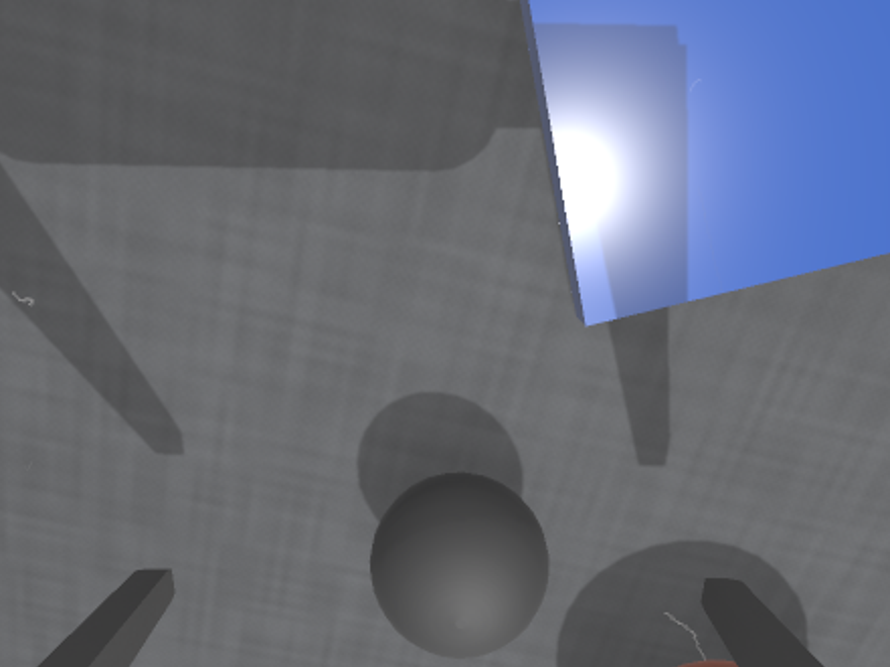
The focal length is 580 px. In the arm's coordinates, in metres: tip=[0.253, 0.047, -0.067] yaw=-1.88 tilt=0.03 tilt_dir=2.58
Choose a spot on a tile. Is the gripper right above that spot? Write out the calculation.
Tile: pixel (761, 89)
Where the gripper would land: (440, 508)
Gap right in the image ≈ 0.058 m
Gap up in the image ≈ 0.095 m
Image right, in the arm's axes = (cos(yaw), sin(yaw)) = (cos(-1.88), sin(-1.88)) = (-0.304, -0.953)
Image up, in the arm's axes = (-sin(yaw), cos(yaw)) = (0.953, -0.304)
Move = gap right × image right + gap up × image up = 0.058 × (-0.304, -0.953) + 0.095 × (0.953, -0.304) = (0.073, -0.084) m
Goal = tip + move = (0.253, 0.047) + (0.073, -0.084) = (0.326, -0.037) m
Distance to move = √(0.073² + (-0.084)²) = 0.111 m
Lined up (within 0.02 m)? 0.111 ≥ 0.02, so no
